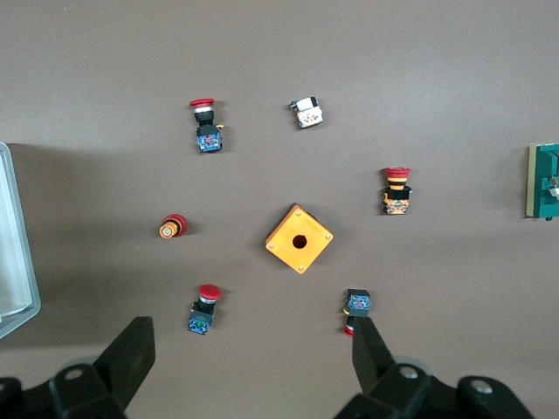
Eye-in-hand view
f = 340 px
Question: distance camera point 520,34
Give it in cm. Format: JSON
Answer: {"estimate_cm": 52.7}

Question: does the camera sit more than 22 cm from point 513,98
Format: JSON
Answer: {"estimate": true}

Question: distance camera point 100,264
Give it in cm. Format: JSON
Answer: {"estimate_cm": 56.6}

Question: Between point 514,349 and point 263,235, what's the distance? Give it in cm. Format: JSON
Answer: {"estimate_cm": 51.8}

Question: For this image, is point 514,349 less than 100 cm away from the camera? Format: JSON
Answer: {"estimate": true}

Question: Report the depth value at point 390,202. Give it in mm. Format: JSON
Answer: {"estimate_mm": 541}

